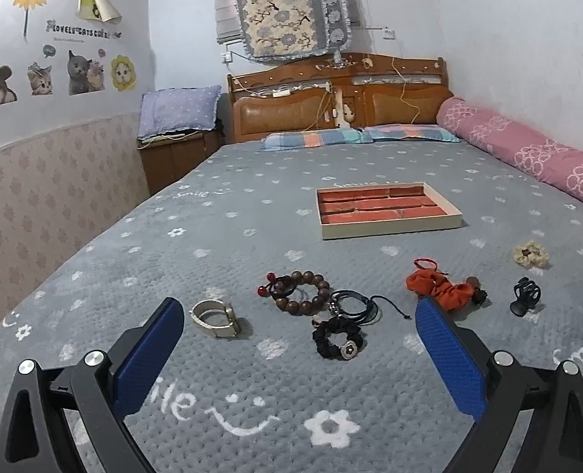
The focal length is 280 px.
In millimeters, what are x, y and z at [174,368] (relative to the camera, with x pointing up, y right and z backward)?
(-171, -150, -312)

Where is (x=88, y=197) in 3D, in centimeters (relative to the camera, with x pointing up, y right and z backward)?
(22.5, -127.3, -142.0)

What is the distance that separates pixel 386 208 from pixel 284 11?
1.970 metres

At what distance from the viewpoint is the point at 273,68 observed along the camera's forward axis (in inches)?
77.05

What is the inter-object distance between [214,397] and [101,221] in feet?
5.706

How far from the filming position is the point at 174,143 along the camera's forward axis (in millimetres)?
1903

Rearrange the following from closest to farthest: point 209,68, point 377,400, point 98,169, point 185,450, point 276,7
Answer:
point 185,450
point 377,400
point 98,169
point 276,7
point 209,68

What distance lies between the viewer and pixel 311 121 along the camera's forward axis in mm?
1967

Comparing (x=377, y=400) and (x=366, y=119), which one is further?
(x=366, y=119)

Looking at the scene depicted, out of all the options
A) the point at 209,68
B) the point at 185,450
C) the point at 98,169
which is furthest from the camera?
the point at 209,68

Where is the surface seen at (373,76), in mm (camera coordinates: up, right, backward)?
(1265, 644, -1908)

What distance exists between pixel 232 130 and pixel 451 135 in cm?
164.2

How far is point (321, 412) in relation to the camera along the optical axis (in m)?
0.252

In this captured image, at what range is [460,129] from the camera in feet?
4.901

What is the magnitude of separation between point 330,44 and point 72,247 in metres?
2.205

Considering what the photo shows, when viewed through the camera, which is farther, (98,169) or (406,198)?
(98,169)

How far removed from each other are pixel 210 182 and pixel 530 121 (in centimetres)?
164.8

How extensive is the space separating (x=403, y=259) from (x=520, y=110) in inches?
54.95

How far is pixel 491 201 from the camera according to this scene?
2.196 ft

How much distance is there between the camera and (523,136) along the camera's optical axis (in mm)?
964

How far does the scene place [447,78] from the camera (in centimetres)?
181.1

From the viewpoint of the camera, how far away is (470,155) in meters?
1.199

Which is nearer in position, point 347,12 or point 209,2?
point 347,12
